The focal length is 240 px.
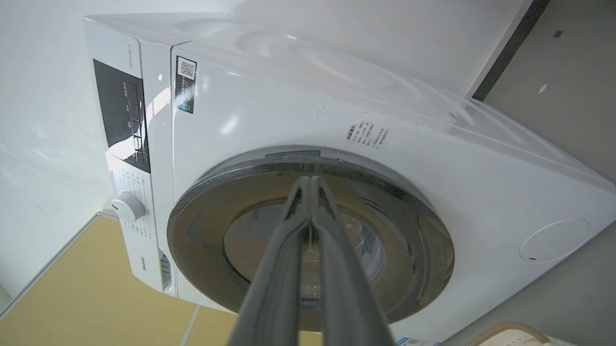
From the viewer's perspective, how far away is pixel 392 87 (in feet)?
1.484

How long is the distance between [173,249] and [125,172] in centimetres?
15.4

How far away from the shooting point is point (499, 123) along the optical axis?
480 mm

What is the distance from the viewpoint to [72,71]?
0.845 m

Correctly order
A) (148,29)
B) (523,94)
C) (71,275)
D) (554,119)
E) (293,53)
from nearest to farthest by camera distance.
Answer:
(148,29) < (293,53) < (554,119) < (523,94) < (71,275)

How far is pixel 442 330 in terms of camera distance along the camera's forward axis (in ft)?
1.911

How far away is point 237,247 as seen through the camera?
46.4cm

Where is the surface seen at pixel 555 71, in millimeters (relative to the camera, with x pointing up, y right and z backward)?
(235, 594, -539)

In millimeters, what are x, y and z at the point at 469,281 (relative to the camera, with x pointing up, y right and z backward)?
(-222, 322, -461)

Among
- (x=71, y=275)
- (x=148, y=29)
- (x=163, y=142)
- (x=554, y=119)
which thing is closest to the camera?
(x=148, y=29)

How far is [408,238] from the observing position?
1.145 ft

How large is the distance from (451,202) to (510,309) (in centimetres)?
37.3

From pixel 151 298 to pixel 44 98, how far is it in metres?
0.949

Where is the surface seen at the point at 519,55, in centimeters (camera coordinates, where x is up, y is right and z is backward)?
(32.6, 60.5, -65.0)

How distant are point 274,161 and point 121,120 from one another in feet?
0.772

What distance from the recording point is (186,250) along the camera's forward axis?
1.360ft

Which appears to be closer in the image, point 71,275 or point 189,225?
point 189,225

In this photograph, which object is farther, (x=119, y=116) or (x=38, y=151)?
(x=38, y=151)

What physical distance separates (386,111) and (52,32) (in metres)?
1.173

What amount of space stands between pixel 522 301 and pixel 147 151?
0.768 m

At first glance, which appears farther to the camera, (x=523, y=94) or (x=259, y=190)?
(x=523, y=94)

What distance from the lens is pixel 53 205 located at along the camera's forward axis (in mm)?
1277

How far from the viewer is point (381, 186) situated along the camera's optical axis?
0.955 ft
